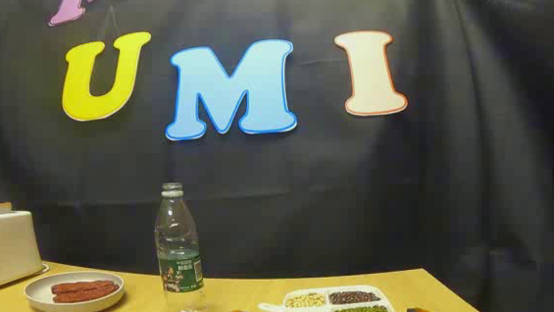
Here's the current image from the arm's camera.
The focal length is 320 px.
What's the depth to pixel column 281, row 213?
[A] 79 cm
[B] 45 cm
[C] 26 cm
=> A
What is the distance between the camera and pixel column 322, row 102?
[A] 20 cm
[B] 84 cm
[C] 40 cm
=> B
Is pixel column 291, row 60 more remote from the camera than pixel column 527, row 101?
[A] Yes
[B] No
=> A
